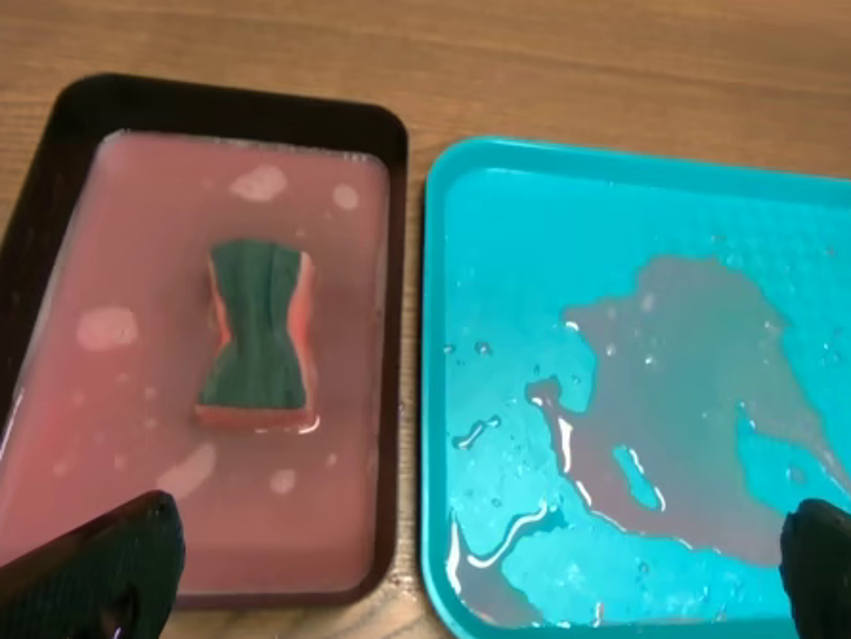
<question>To grab the sponge near [262, 333], do I steer left or right? Return JSON.</question>
<answer>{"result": "left"}</answer>
